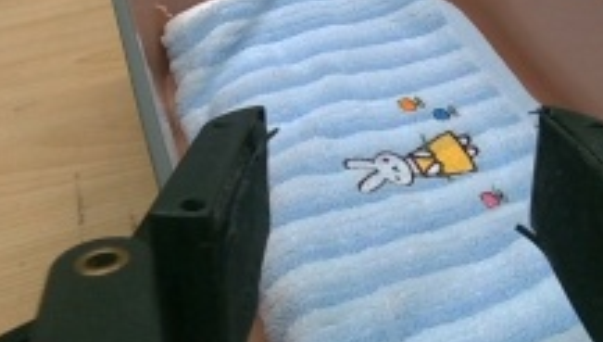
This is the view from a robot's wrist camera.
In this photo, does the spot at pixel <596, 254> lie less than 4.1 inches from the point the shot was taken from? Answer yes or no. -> Yes
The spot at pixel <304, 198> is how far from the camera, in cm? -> Approximately 23.3 centimeters
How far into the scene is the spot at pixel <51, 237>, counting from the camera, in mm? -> Approximately 260 millimeters
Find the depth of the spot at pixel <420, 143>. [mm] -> Approximately 256 millimeters
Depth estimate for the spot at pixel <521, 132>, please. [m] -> Approximately 0.261 meters
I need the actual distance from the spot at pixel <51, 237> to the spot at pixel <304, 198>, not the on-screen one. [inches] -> Approximately 4.3 inches
